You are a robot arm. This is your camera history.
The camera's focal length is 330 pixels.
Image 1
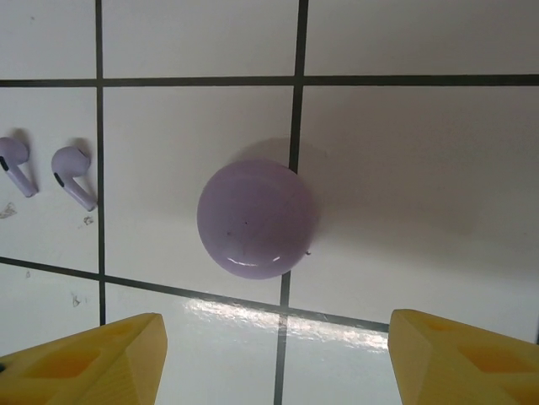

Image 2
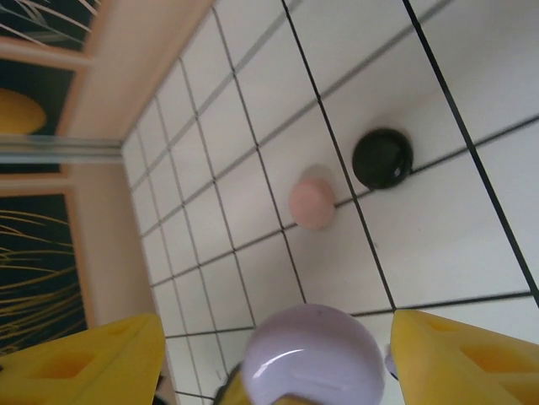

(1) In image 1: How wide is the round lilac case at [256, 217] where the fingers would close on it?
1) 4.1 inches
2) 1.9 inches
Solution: 2) 1.9 inches
